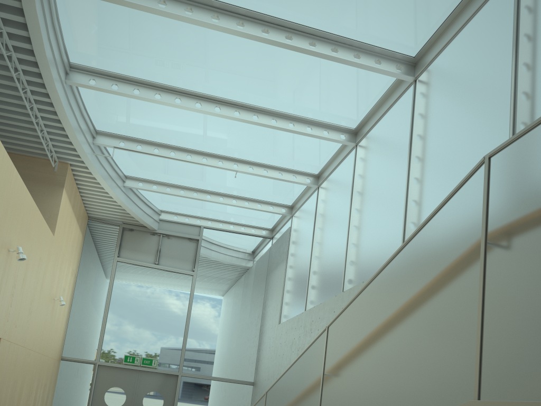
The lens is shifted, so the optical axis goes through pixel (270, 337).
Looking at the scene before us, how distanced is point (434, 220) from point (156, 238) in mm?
10341

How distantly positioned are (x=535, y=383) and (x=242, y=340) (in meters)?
10.5

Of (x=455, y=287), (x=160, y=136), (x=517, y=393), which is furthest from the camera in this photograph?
(x=160, y=136)

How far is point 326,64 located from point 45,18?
3.43 m

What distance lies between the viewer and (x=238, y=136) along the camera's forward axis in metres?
7.89

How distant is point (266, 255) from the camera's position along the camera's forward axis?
12.3 m

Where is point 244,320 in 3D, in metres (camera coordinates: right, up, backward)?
(-0.69, 0.45, -11.92)

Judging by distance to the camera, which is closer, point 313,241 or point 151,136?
point 151,136

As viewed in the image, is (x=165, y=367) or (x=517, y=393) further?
(x=165, y=367)

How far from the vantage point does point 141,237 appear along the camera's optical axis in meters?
11.5

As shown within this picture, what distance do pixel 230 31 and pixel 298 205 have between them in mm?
5245

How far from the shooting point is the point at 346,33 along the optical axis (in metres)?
5.46

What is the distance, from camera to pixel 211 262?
11.9 meters

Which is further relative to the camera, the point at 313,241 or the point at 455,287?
the point at 313,241

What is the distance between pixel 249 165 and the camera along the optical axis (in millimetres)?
8792

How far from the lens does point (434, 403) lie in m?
1.93

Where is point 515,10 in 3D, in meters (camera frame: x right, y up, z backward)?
(2.29, 3.05, -4.19)

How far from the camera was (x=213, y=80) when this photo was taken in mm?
6461

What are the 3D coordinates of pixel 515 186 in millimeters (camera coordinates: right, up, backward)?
(912, 559, -1668)

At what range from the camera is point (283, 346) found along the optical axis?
964 cm

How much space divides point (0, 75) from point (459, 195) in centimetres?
663

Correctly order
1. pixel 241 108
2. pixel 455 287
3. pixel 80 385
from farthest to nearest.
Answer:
pixel 80 385 → pixel 241 108 → pixel 455 287

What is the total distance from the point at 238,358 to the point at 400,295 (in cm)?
957
